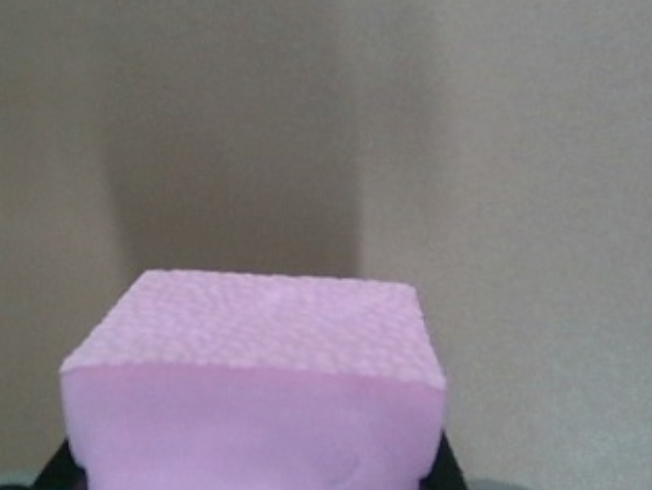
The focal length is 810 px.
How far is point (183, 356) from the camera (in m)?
0.126
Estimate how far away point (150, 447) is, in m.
0.122
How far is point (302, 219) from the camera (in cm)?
23.3
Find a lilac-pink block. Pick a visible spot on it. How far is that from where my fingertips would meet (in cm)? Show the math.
Where the fingertips would meet: pixel (265, 462), depth ≈ 16.4 cm
Lilac-pink block: pixel (256, 418), depth ≈ 12.2 cm
Forward = object depth − fingertip depth = 12.2 − 16.4 = -4.2 cm
Right of the fingertips ≈ 0.1 cm
Down from the fingertips ≈ -2.3 cm
Distance = √(forward² + right² + down²) = √((-4.2)² + 0.1² + (-2.3)²) = 4.8 cm
